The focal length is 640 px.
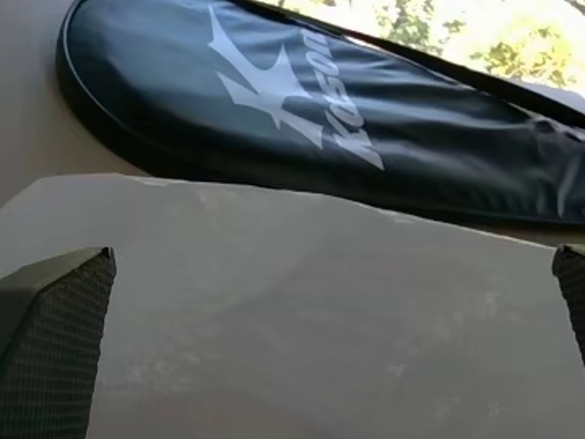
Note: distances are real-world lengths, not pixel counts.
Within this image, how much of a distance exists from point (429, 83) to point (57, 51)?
0.939 ft

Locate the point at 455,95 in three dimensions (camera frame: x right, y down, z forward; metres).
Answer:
(0.131, -0.100, 0.525)

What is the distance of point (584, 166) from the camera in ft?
1.73

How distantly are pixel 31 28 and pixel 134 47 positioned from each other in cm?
7.0

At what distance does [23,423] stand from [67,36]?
355 millimetres

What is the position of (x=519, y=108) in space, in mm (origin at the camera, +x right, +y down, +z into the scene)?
(198, -97, 569)

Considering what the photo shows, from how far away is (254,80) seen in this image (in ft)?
1.39

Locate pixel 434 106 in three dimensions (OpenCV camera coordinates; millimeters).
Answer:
(107, -85, 493)

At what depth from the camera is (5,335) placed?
0.225ft

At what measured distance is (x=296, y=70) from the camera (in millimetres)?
456

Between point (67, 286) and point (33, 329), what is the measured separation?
0.01 m

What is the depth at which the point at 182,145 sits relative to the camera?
35.0 cm

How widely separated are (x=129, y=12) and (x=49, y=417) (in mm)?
394

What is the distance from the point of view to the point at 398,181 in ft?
1.32

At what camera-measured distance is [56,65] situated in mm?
378

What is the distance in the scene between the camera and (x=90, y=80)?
35.7 cm

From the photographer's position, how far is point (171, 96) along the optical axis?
36.8 centimetres
